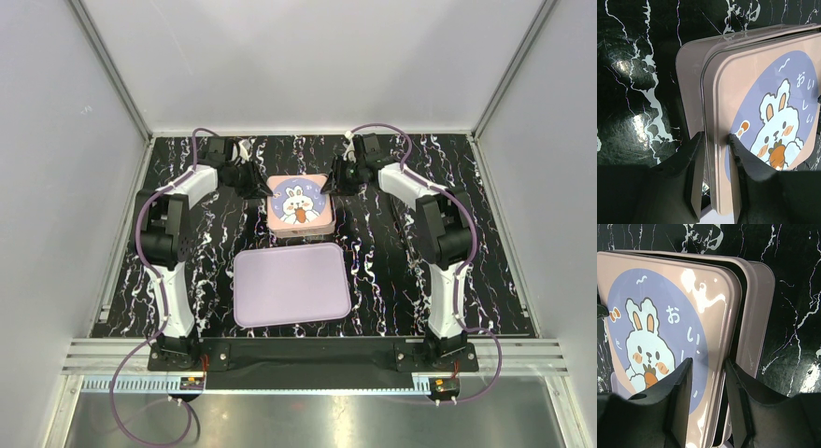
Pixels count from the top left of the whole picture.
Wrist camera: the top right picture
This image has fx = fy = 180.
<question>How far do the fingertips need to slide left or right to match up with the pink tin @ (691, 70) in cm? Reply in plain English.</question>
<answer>The sideways correction needed to align the end effector with the pink tin @ (691, 70) is 1.9cm to the left.</answer>
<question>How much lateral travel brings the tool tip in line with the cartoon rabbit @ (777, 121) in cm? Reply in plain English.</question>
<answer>I need to move sideways to line up with the cartoon rabbit @ (777, 121), and the move is 6.2cm to the right.</answer>
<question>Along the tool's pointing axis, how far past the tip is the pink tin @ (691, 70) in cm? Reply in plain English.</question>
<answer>Counting only the direction the gripper points, the pink tin @ (691, 70) is ahead of the jaw tips by 3.3cm.</answer>
